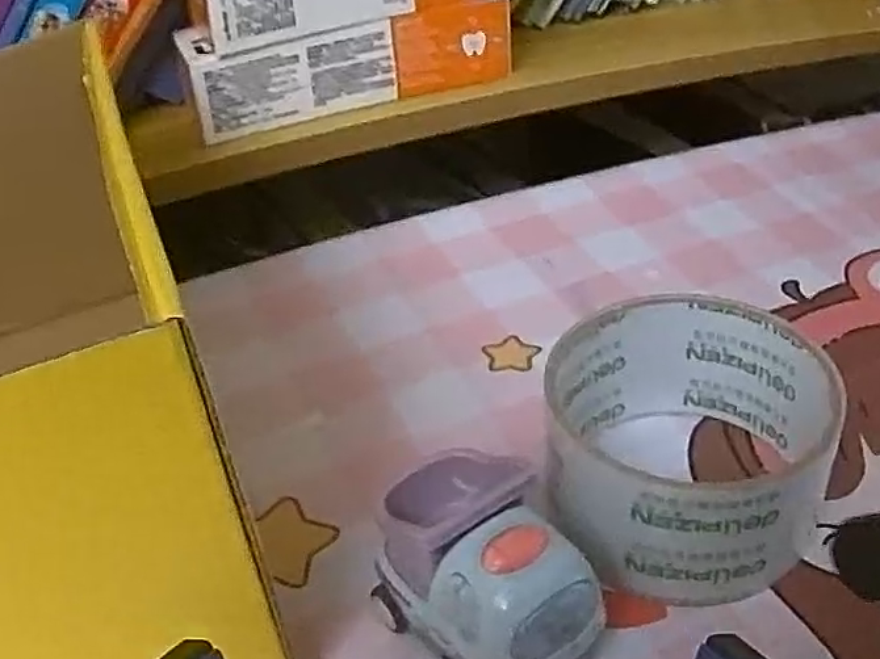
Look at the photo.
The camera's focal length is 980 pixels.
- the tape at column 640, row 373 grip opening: 2.9 in
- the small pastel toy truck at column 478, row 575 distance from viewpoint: 8.7 in
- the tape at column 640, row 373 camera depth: 11.9 in
